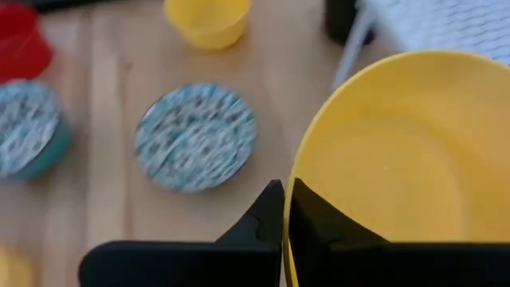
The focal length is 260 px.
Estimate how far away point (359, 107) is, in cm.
12.4
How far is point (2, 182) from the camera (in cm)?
30.2
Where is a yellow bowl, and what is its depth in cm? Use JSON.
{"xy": [209, 21], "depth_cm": 39.5}
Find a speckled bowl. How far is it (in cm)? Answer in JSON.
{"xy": [34, 126], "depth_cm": 31.0}
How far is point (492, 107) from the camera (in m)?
0.121
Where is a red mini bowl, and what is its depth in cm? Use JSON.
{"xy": [25, 51], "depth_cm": 34.3}
